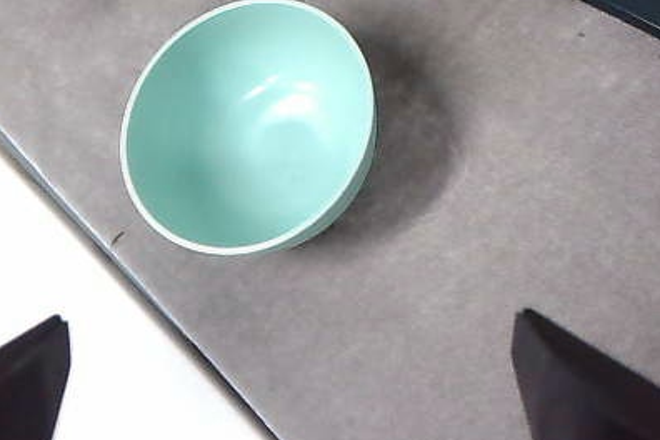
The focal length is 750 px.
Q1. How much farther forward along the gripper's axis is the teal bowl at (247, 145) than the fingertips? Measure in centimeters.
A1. 25.4

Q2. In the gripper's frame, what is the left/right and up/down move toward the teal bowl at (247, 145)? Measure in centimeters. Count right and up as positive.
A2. [-2.3, -6.1]

